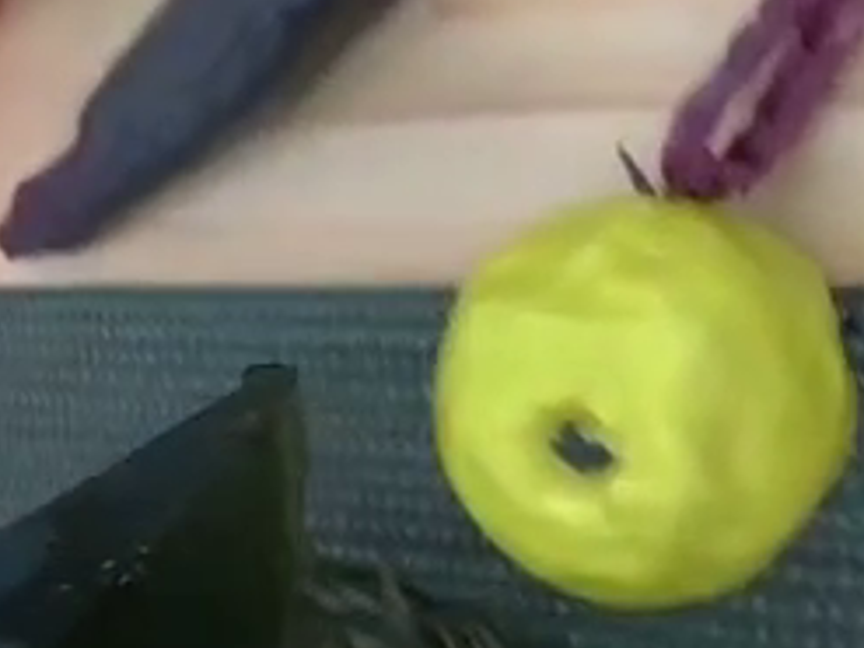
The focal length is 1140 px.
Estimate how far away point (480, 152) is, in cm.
27.0
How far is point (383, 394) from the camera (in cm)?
28.8
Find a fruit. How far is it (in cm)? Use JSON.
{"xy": [645, 404], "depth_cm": 18.8}
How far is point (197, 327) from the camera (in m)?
0.315
